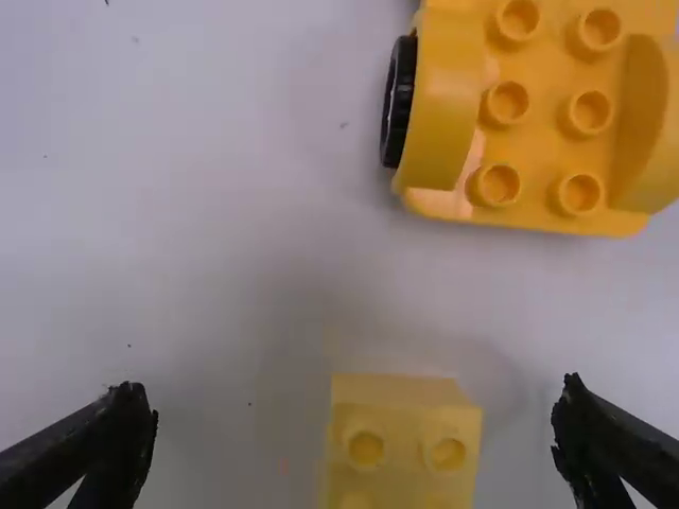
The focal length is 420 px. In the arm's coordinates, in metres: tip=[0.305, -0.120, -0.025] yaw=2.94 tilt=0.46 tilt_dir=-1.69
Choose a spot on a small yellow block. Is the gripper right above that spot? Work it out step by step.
Small yellow block: at (402, 429)
Going straight down, the gripper lands at: (350, 408)
Gap right in the picture ≈ 0.011 m
Gap up in the picture ≈ -0.001 m
Picture right, in the arm's axes = (cos(yaw), sin(yaw)) = (cos(2.94), sin(2.94)) = (-0.980, 0.200)
Picture up, in the arm's axes = (-sin(yaw), cos(yaw)) = (-0.200, -0.980)
Move = gap right · picture right + gap up · picture up = 0.011 · (-0.980, 0.200) + (-0.001) · (-0.200, -0.980) = (-0.011, 0.003) m
New position = tip + move = (0.305, -0.120) + (-0.011, 0.003) = (0.294, -0.117) m
Length of the move = √((-0.011)² + 0.003²) = 0.011 m
Lined up (within 0.02 m)? 0.011 < 0.02, so yes
